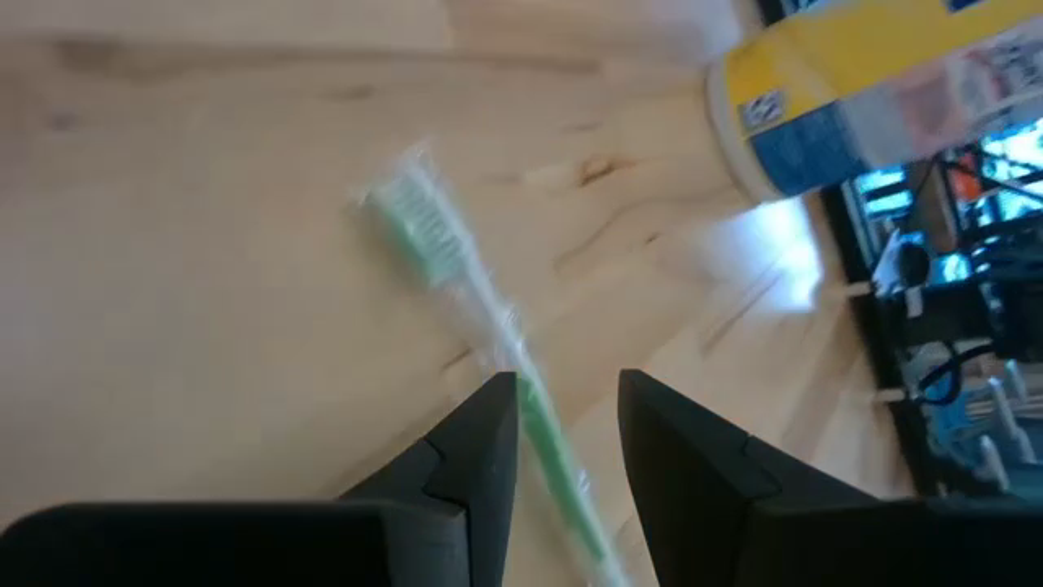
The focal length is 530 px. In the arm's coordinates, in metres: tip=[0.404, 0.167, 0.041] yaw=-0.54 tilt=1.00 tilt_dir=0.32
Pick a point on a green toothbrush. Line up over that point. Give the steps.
Green toothbrush: pixel (414, 209)
Going straight down, the gripper lands at: (432, 414)
Error right in the picture ≈ -0.014 m
Error up in the picture ≈ 0.055 m
Picture right, in the arm's axes = (cos(yaw), sin(yaw)) = (cos(-0.54), sin(-0.54)) = (0.858, -0.514)
Picture up, in the arm's axes = (-sin(yaw), cos(yaw)) = (0.514, 0.858)
Move = error right · picture right + error up · picture up = -0.014 · (0.858, -0.514) + 0.055 · (0.514, 0.858) = (0.016, 0.054) m
Target = tip + move = (0.404, 0.167) + (0.016, 0.054) = (0.420, 0.221) m
Distance to move = √(0.016² + 0.054²) = 0.056 m
Lined up before moving (within 0.02 m)? 0.056 ≥ 0.02, so no
